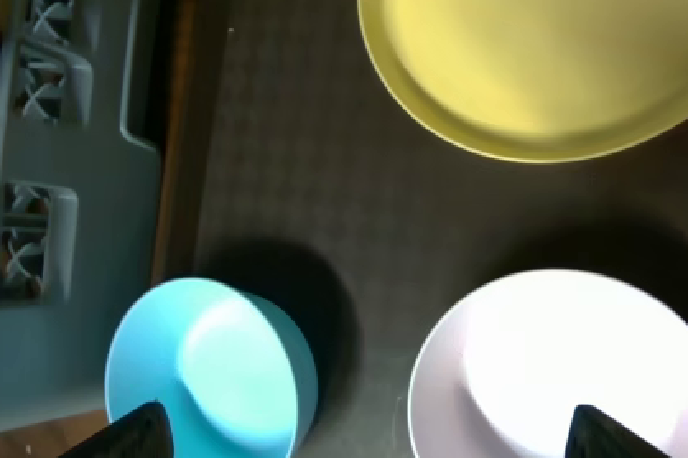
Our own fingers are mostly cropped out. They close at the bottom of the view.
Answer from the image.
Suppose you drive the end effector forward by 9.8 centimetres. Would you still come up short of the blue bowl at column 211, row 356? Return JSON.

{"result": true}

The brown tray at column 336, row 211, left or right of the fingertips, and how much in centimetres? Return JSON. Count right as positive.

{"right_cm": -1.5}

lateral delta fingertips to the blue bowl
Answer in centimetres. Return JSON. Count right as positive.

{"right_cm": -9.0}

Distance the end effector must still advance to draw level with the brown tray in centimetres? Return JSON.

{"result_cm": 20.3}

